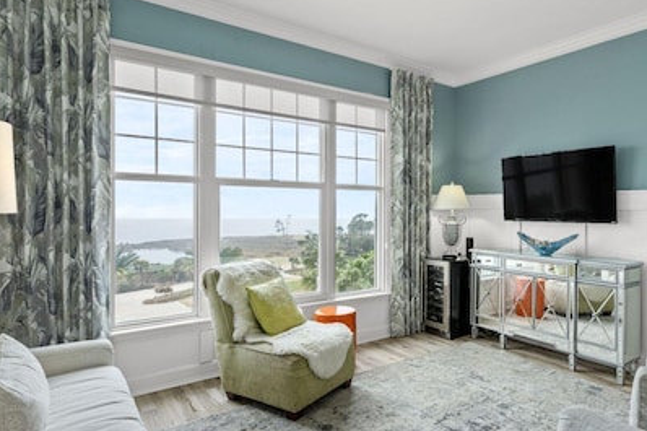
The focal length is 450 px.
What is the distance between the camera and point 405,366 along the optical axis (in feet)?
11.7

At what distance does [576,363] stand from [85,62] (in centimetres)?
422

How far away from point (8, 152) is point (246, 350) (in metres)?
1.67

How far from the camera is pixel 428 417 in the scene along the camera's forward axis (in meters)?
2.70

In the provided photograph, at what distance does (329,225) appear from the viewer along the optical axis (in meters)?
4.22

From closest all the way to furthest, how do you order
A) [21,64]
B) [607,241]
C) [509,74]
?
[21,64]
[607,241]
[509,74]

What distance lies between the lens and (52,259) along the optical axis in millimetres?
2991

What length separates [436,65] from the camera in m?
4.60

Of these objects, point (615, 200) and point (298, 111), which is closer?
point (615, 200)

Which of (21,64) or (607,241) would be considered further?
(607,241)

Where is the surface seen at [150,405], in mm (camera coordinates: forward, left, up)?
(3148, 1100, -1243)

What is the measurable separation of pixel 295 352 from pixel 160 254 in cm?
140

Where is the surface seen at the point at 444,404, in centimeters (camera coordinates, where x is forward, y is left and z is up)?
(286, -81, -124)

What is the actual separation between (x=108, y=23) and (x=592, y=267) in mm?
3860

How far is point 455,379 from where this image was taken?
3245mm

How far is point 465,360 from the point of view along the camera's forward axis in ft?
12.0

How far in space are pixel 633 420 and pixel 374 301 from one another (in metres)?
2.71

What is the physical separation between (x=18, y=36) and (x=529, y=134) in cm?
402

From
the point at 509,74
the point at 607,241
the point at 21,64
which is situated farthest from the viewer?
the point at 509,74

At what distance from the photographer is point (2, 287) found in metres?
2.92

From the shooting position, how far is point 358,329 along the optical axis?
4316mm

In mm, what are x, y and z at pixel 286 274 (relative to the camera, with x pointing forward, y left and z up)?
(4054, 292, -516)

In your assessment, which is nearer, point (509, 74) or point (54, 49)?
point (54, 49)
